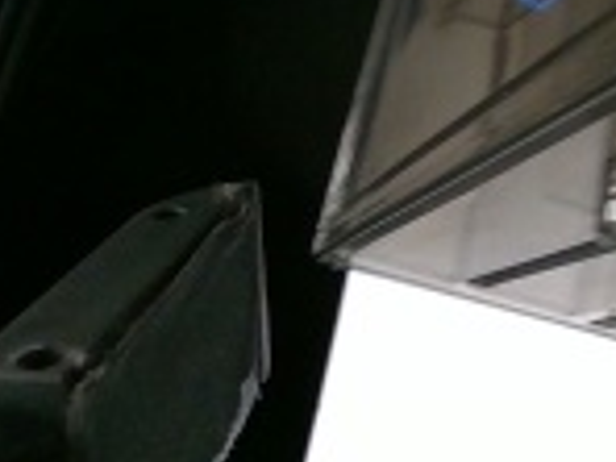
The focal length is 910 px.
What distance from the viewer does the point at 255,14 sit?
132.2cm

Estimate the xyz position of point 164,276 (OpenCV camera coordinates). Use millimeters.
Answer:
(-12, 4, 83)

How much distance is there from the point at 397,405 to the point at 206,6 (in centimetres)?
94.9

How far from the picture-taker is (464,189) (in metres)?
0.139

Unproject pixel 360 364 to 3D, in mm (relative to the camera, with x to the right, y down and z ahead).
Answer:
(33, 80, 558)

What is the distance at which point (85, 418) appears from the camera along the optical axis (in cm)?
7.0

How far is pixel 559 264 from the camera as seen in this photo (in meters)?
0.172

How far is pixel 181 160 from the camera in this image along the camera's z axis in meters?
1.269

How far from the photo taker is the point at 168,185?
1.260m

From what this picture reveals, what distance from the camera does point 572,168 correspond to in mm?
121

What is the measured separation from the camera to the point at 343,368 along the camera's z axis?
23.32 inches

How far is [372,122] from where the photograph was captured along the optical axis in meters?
0.201

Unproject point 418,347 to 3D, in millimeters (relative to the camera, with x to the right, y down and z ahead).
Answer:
(56, 58, 459)

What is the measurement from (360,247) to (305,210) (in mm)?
1107

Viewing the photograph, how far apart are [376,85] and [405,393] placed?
281 mm

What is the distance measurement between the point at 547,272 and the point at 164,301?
0.382ft
